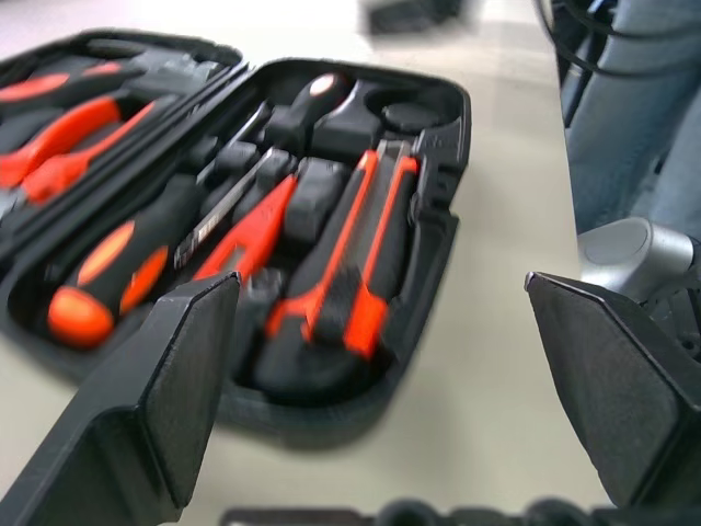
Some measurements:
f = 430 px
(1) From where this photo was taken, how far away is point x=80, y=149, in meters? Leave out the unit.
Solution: 0.212
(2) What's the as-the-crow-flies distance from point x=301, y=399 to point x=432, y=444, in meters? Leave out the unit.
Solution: 0.044
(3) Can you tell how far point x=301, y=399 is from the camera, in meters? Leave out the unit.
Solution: 0.128
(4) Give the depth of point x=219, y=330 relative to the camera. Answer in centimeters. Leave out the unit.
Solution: 8.9
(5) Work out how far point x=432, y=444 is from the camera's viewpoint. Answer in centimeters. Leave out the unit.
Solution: 13.6
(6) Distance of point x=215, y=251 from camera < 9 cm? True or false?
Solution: False.
